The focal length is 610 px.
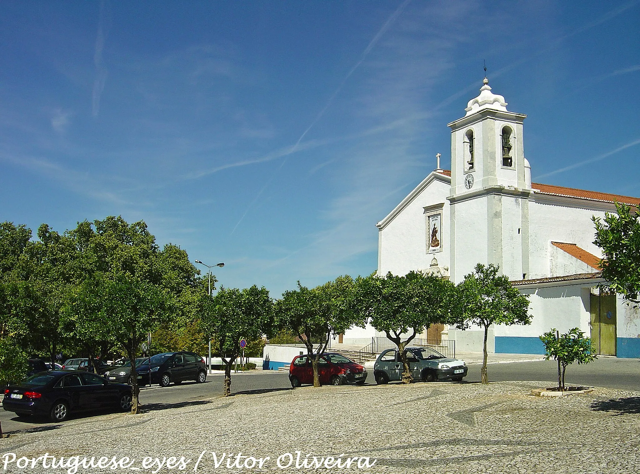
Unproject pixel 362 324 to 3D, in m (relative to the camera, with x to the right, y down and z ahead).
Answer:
(1.61, 3.29, 22.70)

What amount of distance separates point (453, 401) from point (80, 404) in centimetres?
1025

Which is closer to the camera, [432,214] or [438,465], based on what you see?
[438,465]

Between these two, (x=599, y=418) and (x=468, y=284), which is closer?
(x=599, y=418)

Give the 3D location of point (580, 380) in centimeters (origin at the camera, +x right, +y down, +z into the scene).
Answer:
(838, 461, 1948)

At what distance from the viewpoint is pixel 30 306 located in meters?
27.5

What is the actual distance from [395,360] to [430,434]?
12.3 m

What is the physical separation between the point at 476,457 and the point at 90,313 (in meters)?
12.0

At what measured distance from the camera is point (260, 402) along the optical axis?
17.7m

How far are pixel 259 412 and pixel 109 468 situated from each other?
238 inches

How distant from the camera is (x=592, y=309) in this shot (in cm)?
3061

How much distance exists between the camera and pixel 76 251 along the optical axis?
2077 inches

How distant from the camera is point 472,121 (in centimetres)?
4147

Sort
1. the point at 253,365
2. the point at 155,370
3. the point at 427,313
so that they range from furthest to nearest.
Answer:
the point at 253,365 → the point at 155,370 → the point at 427,313

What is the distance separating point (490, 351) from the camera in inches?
1437

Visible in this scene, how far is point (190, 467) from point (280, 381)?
19976 mm

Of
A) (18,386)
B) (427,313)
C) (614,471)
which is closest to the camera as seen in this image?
(614,471)

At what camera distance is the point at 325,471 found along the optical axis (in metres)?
8.38

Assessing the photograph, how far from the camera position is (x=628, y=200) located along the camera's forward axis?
48.3 m

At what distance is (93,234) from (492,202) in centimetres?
3547

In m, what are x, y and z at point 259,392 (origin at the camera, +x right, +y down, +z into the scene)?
(-2.27, 5.84, 22.81)

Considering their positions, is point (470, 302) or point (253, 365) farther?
point (253, 365)

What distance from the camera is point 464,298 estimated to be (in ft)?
64.1
